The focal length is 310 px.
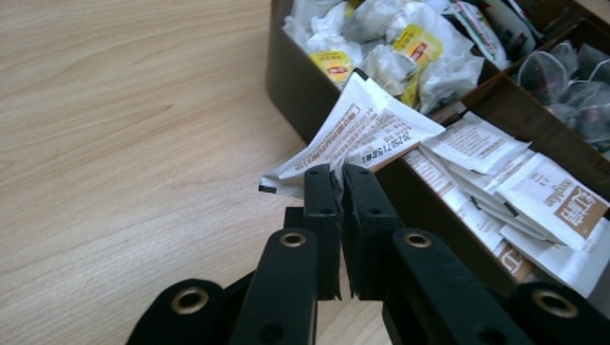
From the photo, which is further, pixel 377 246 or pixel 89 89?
pixel 89 89

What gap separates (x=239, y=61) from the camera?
0.798ft

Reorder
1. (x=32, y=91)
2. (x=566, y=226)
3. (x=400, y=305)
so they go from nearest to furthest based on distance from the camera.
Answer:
(x=400, y=305), (x=566, y=226), (x=32, y=91)

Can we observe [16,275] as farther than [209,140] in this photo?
No

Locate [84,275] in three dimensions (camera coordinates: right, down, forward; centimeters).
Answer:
(-11.1, 5.2, 15.6)

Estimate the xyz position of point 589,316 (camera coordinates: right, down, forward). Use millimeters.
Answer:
(46, 24, 51)

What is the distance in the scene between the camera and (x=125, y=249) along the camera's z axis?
0.542 ft

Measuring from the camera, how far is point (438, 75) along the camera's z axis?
0.198 metres

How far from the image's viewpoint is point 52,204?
169 mm

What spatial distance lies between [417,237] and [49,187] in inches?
7.74

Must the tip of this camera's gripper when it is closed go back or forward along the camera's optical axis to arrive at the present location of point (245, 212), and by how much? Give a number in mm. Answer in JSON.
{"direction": "forward", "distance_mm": 74}

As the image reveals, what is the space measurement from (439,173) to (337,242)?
0.494ft

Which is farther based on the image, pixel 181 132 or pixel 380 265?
pixel 181 132

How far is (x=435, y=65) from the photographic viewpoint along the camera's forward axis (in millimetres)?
209

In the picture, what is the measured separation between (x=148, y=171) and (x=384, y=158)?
144 mm

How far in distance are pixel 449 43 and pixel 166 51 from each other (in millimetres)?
207

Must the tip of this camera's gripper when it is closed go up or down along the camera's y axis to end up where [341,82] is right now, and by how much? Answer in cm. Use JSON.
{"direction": "up", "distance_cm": 6.6}

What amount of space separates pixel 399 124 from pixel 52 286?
0.177 metres

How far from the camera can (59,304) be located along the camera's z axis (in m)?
0.148

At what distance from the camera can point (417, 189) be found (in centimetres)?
14.9

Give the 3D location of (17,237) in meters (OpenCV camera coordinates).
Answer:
(-0.147, 0.033, 0.158)

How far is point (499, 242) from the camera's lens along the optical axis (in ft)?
0.603

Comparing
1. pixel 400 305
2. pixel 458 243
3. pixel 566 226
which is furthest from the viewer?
pixel 566 226

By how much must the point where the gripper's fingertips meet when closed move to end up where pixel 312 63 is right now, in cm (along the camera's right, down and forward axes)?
(-0.5, -6.6, 5.5)

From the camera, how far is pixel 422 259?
0.063 meters

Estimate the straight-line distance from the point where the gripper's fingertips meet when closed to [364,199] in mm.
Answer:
30

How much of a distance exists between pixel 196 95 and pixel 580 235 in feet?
0.813
